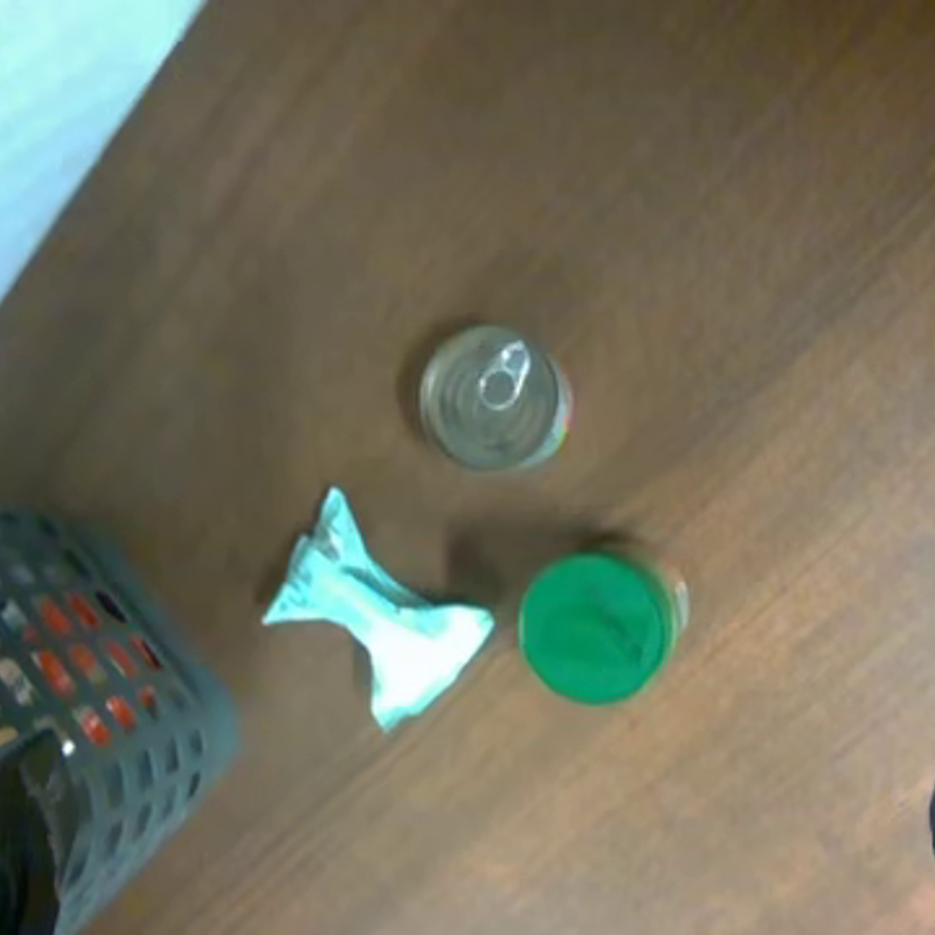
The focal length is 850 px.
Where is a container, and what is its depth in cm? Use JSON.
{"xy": [497, 401], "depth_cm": 43.5}
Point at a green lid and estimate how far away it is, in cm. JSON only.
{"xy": [601, 624], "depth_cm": 36.6}
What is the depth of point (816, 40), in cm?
41.6
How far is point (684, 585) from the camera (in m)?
0.434
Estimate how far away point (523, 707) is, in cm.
46.4
